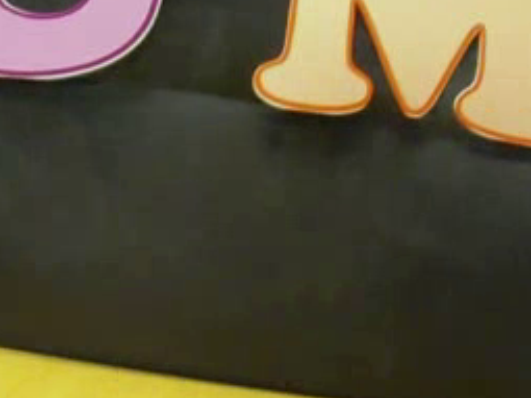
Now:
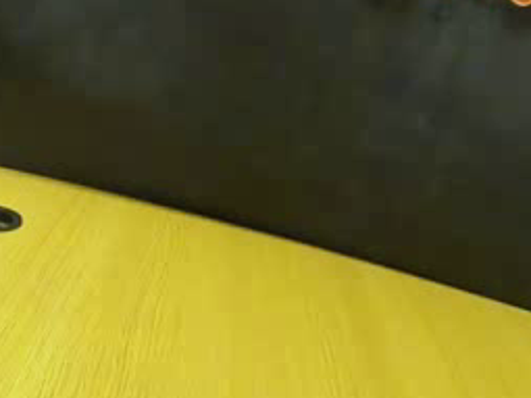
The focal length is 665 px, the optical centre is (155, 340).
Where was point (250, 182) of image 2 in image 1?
[194, 334]
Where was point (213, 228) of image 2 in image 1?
[166, 381]
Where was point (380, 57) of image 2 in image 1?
[290, 198]
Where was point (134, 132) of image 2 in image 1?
[81, 300]
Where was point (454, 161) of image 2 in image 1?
[387, 284]
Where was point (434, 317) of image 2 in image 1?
out of view
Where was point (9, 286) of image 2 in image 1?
out of view
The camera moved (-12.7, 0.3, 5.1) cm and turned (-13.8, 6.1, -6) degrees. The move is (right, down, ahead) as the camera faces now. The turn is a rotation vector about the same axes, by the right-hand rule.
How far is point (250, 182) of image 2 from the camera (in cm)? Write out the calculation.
Match in image 1: (194, 334)
Lens distortion: too large to triangulate
Estimated depth ≈ 68.8 cm
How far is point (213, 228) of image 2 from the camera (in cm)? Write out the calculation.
Match in image 1: (166, 381)
Lens distortion: too large to triangulate
Estimated depth ≈ 70.8 cm
